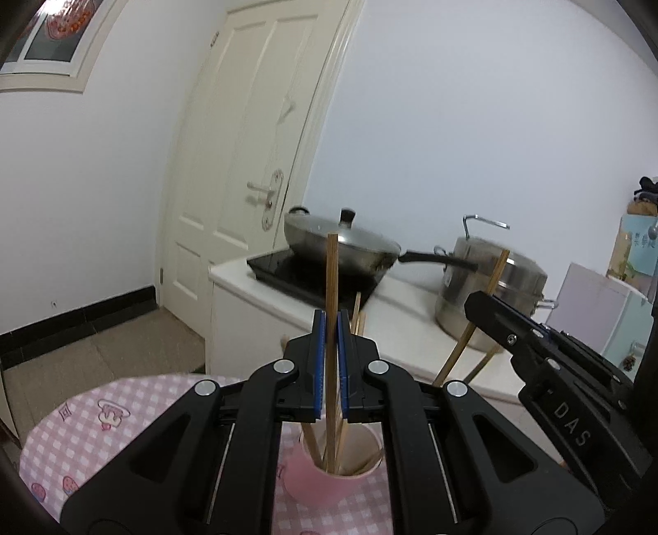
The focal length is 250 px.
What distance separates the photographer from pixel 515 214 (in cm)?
70.6

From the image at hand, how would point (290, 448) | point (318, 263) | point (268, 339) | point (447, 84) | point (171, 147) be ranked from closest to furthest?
1. point (290, 448)
2. point (268, 339)
3. point (318, 263)
4. point (447, 84)
5. point (171, 147)

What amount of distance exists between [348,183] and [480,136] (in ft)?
1.703

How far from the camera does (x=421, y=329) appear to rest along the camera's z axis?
548 mm

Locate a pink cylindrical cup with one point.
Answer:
(324,487)

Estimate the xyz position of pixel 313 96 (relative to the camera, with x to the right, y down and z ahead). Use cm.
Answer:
(-7.2, -63.1, 88.0)

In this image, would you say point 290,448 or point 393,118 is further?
point 393,118

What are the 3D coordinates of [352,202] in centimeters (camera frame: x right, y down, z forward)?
(7.6, -18.7, 90.5)

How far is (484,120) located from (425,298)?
2.172 feet

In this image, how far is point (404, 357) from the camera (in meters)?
0.428

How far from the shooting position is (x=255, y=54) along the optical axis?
0.939 meters

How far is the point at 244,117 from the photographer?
1.004 metres

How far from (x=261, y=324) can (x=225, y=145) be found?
0.943m

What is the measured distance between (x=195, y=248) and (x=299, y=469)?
1295mm

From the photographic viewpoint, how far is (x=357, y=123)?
0.847 m

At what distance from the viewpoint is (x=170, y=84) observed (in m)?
1.004

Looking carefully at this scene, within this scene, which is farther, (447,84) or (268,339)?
(447,84)

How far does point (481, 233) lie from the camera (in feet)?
2.495
